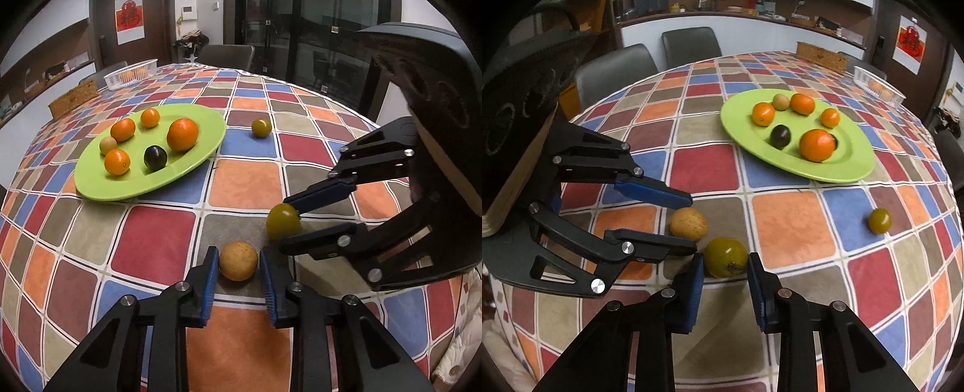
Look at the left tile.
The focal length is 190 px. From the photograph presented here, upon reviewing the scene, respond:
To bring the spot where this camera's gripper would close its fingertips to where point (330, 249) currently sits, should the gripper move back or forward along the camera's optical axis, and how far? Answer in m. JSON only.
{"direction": "back", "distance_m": 0.034}

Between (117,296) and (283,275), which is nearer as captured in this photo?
(283,275)

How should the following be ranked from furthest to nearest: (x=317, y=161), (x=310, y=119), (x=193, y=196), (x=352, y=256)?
(x=310, y=119) → (x=317, y=161) → (x=193, y=196) → (x=352, y=256)

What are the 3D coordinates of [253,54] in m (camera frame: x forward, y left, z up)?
(0.519, -0.055, 0.559)

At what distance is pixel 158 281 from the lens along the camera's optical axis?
0.398 ft

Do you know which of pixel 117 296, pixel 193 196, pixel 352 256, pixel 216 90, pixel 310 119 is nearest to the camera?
pixel 352 256

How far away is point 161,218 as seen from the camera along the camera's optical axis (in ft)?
0.515

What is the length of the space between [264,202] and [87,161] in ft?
0.804

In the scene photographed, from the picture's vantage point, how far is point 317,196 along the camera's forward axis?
0.125m

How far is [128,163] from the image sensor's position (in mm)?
181

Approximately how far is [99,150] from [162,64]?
2403mm

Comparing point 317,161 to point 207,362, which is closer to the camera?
point 207,362

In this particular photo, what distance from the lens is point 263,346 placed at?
0.095 metres

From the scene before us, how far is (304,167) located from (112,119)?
1.348ft

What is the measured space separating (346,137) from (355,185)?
213 mm

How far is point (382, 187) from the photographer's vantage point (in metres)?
0.191

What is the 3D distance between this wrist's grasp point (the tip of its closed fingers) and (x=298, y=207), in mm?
57

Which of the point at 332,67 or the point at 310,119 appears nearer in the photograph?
the point at 310,119

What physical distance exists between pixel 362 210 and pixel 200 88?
45.5cm

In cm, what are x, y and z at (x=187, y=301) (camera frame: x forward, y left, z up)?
(7.1, 2.2, -4.2)

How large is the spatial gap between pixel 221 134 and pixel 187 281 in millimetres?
174

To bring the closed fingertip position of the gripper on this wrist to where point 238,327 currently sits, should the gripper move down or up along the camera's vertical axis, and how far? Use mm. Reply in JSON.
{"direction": "down", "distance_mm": 46}

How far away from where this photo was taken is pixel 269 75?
56.77 inches

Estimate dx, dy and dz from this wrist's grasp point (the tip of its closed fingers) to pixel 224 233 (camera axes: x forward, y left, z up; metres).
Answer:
(0.019, 0.011, 0.012)

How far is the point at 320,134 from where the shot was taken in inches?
10.32

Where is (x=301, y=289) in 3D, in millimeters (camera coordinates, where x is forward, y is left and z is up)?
(74, -28, -38)

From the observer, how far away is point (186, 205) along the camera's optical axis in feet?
0.546
